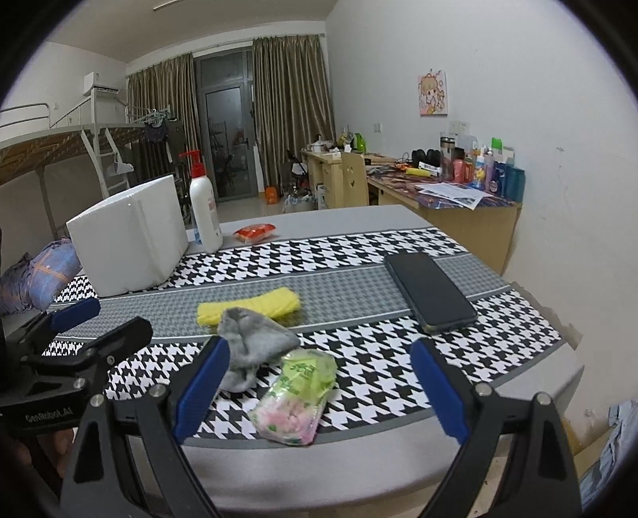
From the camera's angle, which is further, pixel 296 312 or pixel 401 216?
pixel 401 216

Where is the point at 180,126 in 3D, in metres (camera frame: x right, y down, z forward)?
(-2.032, -2.135, 2.707)

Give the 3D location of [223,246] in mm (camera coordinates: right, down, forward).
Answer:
(-190, -51, 457)

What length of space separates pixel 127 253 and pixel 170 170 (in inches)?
147.92

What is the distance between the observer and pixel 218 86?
275.2 cm

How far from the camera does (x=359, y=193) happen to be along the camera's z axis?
1.128m

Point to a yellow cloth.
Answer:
[255, 305]

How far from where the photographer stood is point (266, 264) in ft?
1.260

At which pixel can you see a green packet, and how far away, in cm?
[295,395], 16.0 cm

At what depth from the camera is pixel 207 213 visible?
397 mm

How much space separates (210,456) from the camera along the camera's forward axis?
0.442 feet

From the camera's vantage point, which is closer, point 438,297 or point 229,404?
point 229,404

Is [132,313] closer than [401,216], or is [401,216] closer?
[132,313]

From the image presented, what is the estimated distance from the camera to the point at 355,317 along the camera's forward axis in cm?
26.9

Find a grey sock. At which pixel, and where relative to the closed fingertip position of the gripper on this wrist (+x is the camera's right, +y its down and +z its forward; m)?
(251,343), offset (-0.061, 0.027, 0.078)

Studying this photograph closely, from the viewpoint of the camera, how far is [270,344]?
21.0 centimetres

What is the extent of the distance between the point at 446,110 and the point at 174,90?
12.209ft

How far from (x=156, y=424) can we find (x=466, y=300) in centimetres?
30.6

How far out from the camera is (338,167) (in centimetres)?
172.1

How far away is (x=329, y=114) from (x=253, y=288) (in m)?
3.712
